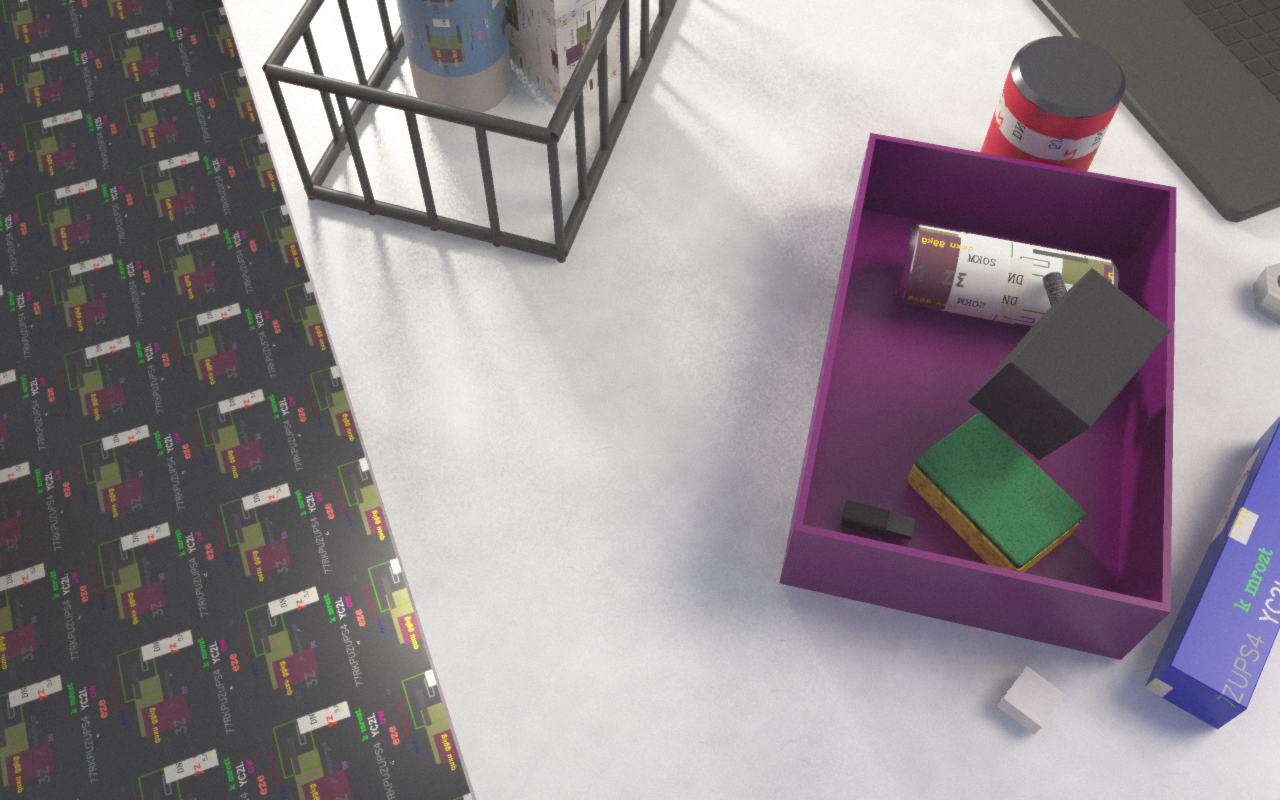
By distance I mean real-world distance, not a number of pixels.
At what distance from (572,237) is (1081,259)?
13.33 inches

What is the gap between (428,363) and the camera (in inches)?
31.53

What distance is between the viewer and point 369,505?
1.684m

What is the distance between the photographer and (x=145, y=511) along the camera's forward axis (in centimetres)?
167.7

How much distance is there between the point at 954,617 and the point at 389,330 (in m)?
0.407

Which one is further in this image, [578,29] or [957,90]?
[957,90]

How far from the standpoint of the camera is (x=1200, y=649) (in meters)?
0.661

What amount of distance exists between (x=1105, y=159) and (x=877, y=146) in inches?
8.06

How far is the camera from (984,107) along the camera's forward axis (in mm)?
924

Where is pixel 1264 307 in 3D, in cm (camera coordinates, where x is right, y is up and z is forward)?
(42.3, 6.3, 81.9)

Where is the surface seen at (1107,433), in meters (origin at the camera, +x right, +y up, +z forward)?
(0.298, -0.021, 0.772)

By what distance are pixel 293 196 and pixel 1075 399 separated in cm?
55.5

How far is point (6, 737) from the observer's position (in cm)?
151.4

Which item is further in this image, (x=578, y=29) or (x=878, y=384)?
(x=578, y=29)

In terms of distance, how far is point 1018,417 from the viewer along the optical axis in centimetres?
68.8

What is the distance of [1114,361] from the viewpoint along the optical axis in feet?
2.115

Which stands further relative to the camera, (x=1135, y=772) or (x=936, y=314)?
(x=936, y=314)
